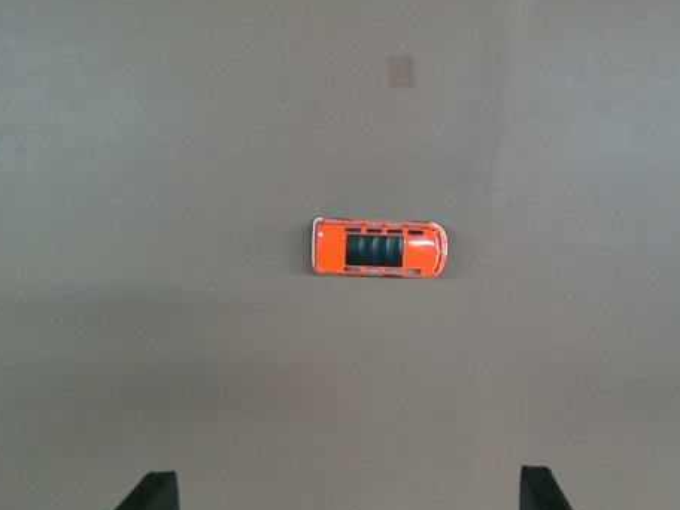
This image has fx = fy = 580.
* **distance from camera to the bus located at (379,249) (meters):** 0.508
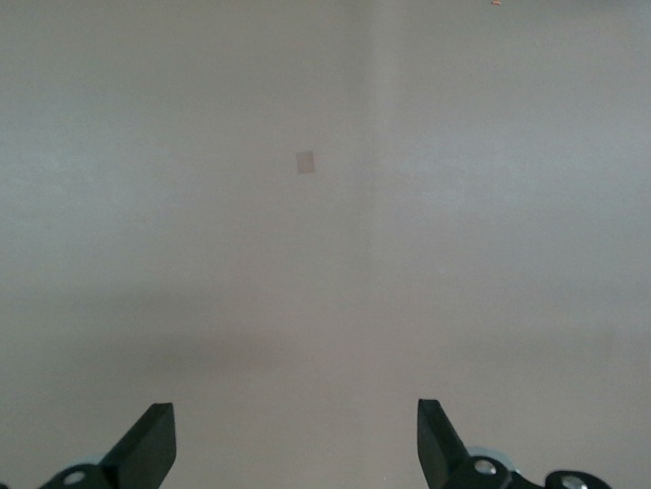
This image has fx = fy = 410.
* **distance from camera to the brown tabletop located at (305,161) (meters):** 0.569
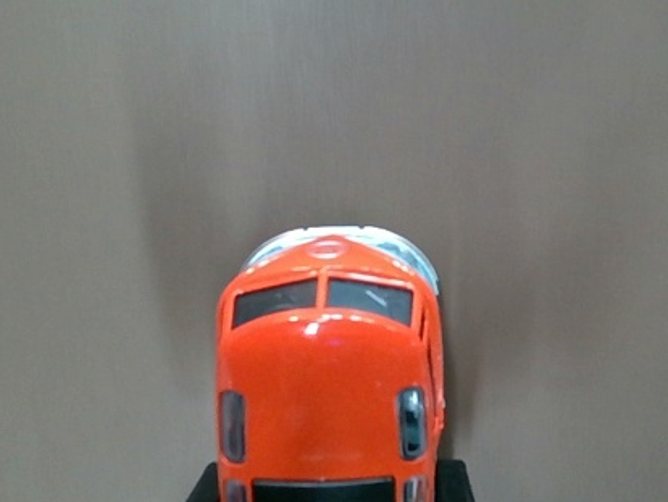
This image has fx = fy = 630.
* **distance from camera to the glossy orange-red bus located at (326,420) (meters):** 0.118
